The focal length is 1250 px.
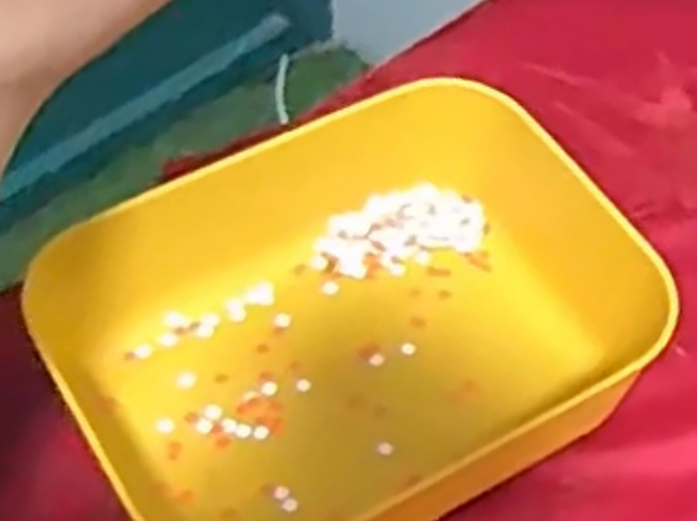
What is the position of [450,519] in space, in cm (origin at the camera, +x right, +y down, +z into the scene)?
(3.4, 8.7, 41.3)

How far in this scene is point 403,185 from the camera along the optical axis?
0.497 m

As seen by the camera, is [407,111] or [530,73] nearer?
[407,111]

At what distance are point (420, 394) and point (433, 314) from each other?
3.5 centimetres

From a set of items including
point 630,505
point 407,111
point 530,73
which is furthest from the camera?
point 530,73

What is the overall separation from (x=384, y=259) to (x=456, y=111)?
0.062m

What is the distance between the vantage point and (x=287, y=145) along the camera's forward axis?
0.456 meters

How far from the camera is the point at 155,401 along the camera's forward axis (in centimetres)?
44.2

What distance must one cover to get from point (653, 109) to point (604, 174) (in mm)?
45

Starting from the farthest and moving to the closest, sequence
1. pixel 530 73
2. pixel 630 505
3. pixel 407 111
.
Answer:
pixel 530 73
pixel 407 111
pixel 630 505

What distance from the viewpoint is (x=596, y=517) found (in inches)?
16.54

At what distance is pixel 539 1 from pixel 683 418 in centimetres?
22.0

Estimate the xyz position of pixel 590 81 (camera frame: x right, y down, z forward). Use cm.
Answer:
(10.3, -7.6, 53.8)

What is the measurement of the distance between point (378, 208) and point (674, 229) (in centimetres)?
11.7

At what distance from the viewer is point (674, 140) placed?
1.710ft

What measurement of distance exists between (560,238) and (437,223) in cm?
5.0

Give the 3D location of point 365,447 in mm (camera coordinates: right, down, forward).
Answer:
(6, 66, 434)

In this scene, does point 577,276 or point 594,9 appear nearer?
point 577,276

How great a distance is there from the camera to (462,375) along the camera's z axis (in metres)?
0.453

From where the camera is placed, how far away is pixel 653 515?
42.2 cm

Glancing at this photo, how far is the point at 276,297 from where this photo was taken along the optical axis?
1.551ft

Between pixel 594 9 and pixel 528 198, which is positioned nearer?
pixel 528 198

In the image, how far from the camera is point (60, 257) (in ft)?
1.361
